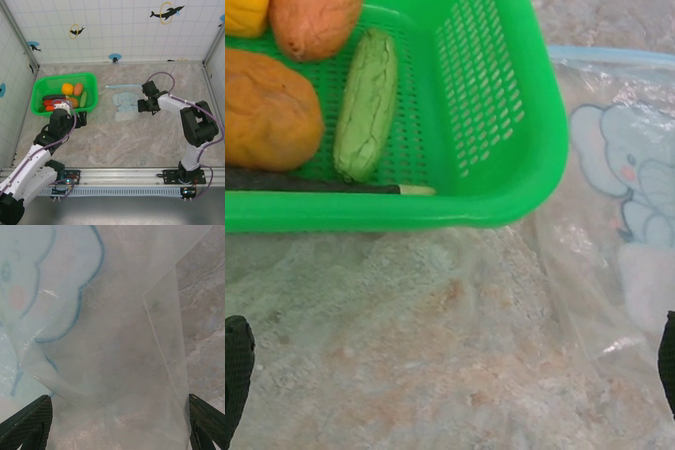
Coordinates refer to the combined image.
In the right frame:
<question>my fingertips and the basket at column 508, row 145: how far apart? A rough figure will do. Reply in plain English.</question>
<answer>Distance from the claw tips to the basket at column 508, row 145 is estimated at 16 cm.</answer>
<question>Project the fingertip-to-food at column 234, row 107 vector onto the approach axis: how long is it? A rough figure will do. Reply in plain English.</question>
<answer>The remaining forward travel before the fingers are even with the food at column 234, row 107 is 13 cm.</answer>
<question>If the gripper were to line up with the food at column 234, row 107, would it shift left or right? Reply in plain English.</question>
<answer>The side of the gripper that the food at column 234, row 107 is on is the left.</answer>
